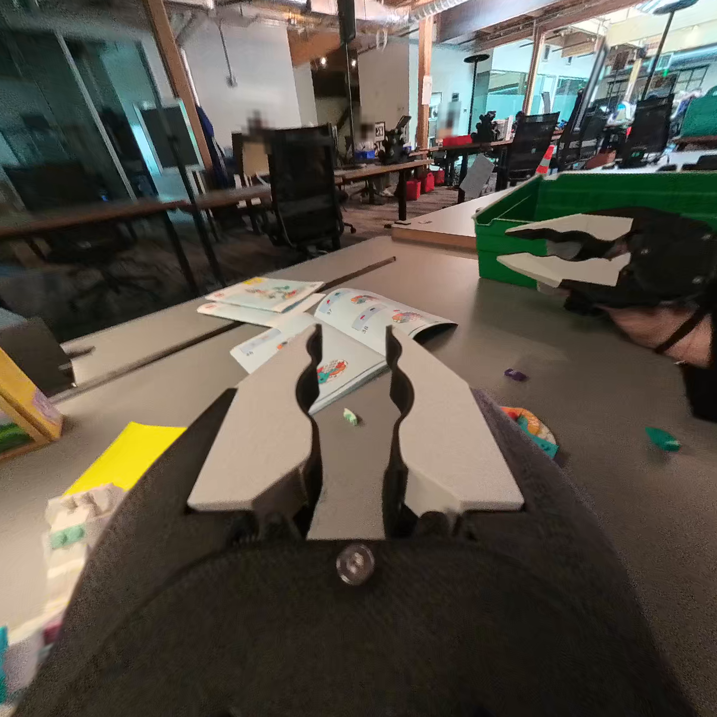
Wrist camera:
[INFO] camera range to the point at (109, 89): 4321 mm
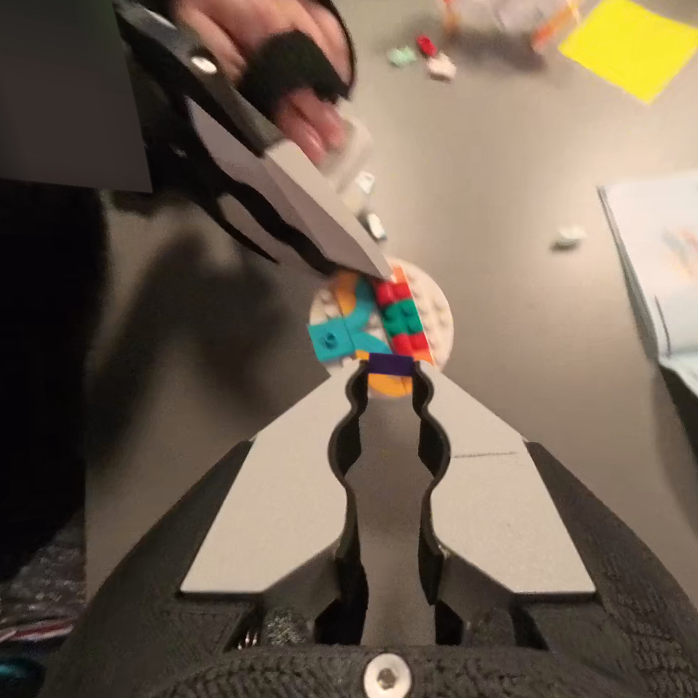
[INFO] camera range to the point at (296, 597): 63 mm
